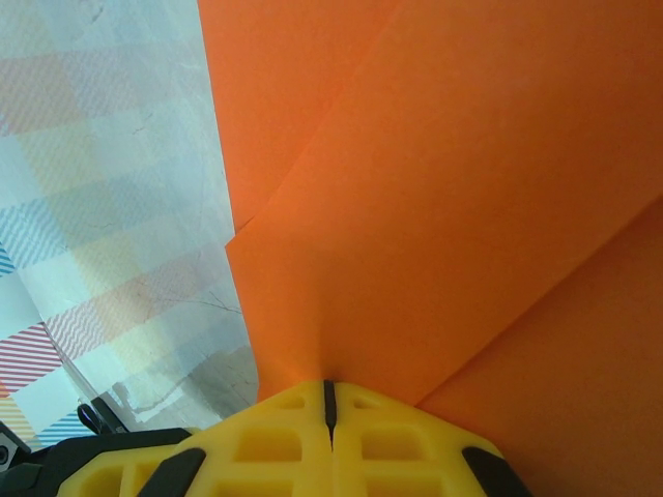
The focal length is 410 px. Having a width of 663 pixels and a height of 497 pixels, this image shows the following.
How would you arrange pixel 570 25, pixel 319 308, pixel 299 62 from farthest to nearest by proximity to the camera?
pixel 319 308
pixel 299 62
pixel 570 25

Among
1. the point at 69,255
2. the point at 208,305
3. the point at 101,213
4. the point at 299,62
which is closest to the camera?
the point at 299,62

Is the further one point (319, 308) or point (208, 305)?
point (208, 305)

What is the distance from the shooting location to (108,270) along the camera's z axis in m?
0.194

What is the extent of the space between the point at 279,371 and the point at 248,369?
21 mm

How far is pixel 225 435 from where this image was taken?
0.067 metres

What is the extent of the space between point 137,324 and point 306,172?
166 mm

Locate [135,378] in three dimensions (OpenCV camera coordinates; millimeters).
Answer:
(-126, 85, 266)

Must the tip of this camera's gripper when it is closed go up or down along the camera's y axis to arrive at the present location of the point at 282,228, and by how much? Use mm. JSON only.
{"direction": "up", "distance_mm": 39}

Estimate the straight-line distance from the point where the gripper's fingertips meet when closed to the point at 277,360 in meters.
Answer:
0.020

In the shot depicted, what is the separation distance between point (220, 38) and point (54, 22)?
0.080 m

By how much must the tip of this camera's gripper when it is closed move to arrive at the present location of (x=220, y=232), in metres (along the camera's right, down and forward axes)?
(-0.028, -0.039, 0.007)

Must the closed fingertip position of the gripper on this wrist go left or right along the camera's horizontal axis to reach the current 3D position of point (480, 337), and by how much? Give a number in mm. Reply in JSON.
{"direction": "right", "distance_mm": 20}

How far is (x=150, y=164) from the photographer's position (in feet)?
0.364

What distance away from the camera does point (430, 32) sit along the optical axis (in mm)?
46

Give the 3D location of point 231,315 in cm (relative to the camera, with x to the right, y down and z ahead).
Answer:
(-2.7, 1.9, 11.6)

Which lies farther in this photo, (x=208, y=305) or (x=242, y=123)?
(x=208, y=305)

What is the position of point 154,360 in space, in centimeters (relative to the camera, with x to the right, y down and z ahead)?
(-8.7, 5.6, 20.6)

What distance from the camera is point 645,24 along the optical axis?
3.4 centimetres

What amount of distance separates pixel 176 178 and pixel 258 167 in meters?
0.037

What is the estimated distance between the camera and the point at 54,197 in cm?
20.5

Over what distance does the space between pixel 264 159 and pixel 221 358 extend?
0.282ft

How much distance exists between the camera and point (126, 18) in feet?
0.289

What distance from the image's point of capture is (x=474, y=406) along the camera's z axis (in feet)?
0.210

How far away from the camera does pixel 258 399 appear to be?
0.126 metres

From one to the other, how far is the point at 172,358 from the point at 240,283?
3.95 inches

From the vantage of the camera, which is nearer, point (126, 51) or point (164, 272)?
point (126, 51)
